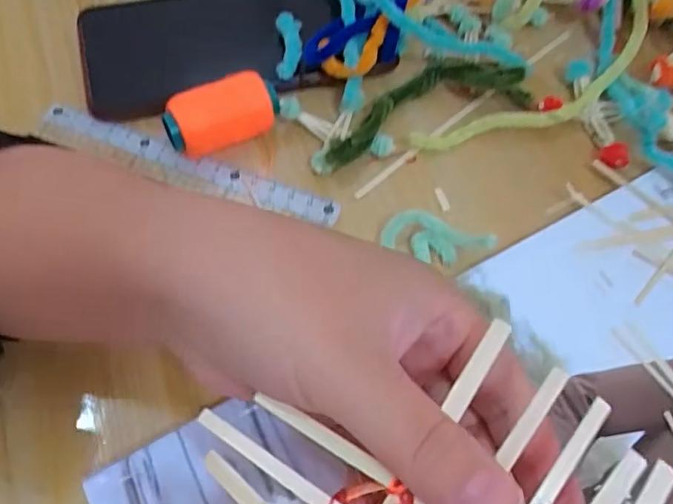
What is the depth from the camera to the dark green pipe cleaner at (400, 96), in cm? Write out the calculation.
Edge pixels: (311, 168), (530, 93)
Physical size parallel to the image plane ≈ 11.9 cm
Size in pixels = √((530 − 311)² + (168 − 93)²) = 231 px
Focal length ≈ 590 px
Depth = focal length × physical size ÷ size in pixels = 590 × 11.9 ÷ 231 = 30.4 cm
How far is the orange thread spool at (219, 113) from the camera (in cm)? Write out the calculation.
Edge pixels: (166, 131), (271, 92)
Physical size parallel to the image plane ≈ 5.5 cm
Size in pixels = √((271 − 166)² + (131 − 92)²) = 112 px
Depth = focal length × physical size ÷ size in pixels = 590 × 5.5 ÷ 112 = 29.0 cm
